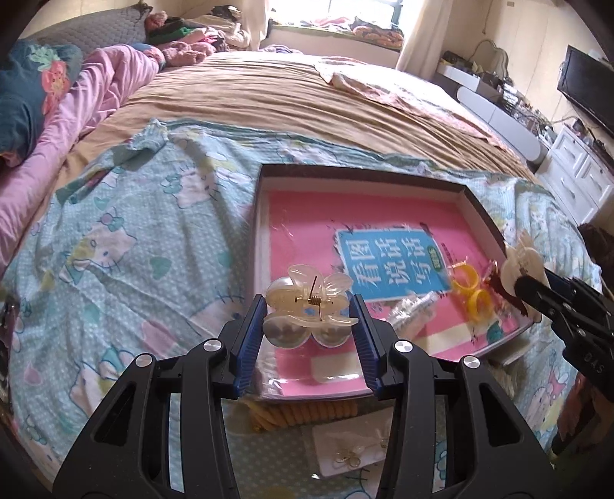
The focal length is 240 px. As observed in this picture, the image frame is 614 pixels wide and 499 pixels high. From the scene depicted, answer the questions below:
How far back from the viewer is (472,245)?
0.27 m

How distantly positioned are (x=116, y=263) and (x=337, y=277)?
22.5 centimetres

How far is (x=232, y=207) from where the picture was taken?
9.44 inches

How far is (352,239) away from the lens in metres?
0.24

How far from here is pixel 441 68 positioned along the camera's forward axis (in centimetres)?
174.1

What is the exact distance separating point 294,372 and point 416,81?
1.59m

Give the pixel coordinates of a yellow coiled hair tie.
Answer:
(303, 414)

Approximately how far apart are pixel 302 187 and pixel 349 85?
57.8 cm

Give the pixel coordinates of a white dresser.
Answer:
(575,172)

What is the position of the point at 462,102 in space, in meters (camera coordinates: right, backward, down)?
(1.485, -1.574, -1.357)

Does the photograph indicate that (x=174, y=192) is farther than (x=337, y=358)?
Yes

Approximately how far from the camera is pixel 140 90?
575 millimetres

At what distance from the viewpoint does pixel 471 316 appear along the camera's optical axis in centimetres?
19.4

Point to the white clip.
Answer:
(522, 265)

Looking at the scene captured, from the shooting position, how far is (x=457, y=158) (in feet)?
1.42

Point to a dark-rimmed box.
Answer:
(264,199)

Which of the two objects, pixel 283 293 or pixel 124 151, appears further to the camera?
pixel 124 151

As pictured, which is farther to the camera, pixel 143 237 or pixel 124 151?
pixel 124 151

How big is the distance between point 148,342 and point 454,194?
41.7 cm

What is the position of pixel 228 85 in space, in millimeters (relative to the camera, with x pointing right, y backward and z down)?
(-241, -578, -492)

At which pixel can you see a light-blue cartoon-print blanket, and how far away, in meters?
[126, 238], 0.208 meters

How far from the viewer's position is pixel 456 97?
5.443 feet
